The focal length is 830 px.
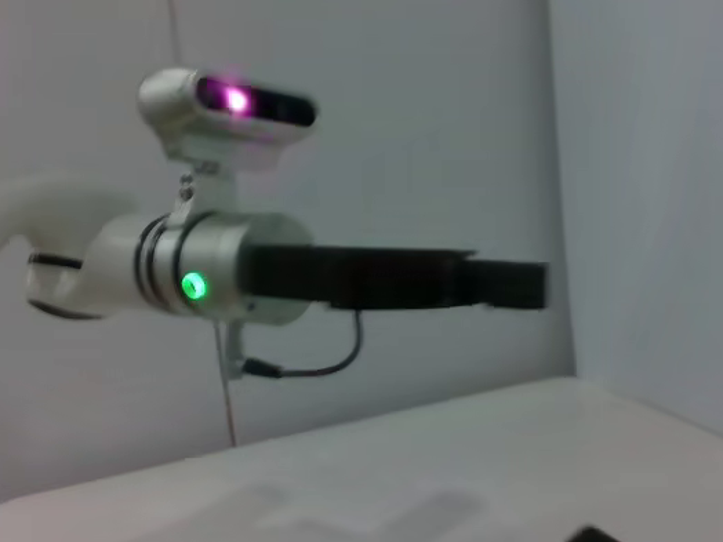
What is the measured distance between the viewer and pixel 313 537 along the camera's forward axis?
2.032 feet

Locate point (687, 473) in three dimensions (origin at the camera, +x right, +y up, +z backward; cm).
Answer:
(25.1, -15.6, -64.6)

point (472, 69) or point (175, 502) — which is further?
point (472, 69)

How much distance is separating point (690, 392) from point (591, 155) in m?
0.238

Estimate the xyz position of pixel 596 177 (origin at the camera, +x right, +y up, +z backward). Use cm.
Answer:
(22.6, 9.0, -80.1)

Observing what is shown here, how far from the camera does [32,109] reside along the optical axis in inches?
28.87

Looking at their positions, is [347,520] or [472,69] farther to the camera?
[472,69]

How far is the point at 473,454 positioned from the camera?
73.0 cm

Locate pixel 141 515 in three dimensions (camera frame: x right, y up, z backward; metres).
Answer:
(-0.180, -0.200, -0.692)

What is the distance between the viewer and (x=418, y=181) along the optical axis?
2.749ft

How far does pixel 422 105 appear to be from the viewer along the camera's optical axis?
82.4 centimetres

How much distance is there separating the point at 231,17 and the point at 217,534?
448mm

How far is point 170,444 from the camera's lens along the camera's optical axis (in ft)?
2.680

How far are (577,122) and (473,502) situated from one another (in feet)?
1.269

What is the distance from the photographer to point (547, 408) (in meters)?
0.820

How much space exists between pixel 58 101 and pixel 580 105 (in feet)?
1.575

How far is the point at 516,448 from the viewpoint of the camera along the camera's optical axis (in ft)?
2.403

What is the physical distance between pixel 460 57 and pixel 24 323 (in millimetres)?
482

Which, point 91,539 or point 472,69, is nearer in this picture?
point 91,539

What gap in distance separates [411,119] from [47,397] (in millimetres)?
434

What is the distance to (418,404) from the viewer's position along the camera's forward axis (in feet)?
2.892
